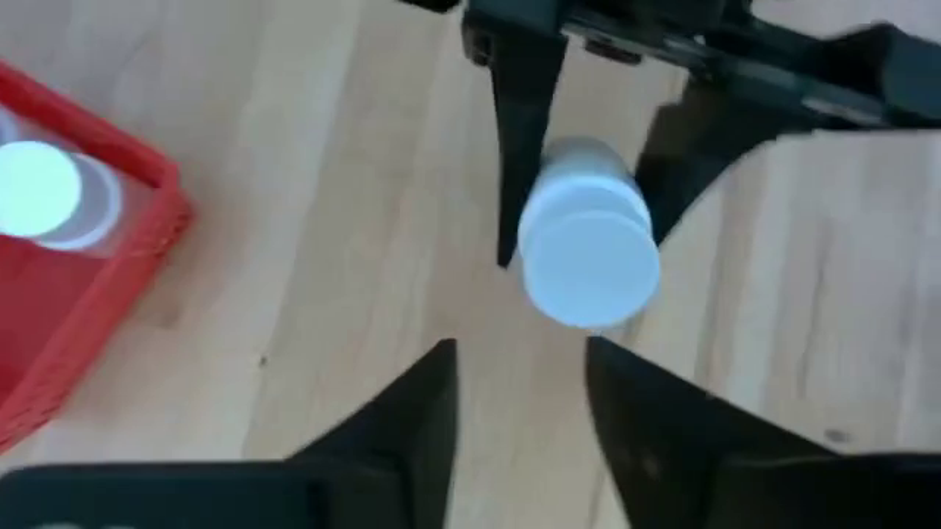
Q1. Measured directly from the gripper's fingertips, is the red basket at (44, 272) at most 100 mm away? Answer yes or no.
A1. no

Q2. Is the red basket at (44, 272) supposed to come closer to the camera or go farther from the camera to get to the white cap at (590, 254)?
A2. closer

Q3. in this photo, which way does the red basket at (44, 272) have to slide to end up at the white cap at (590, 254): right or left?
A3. right

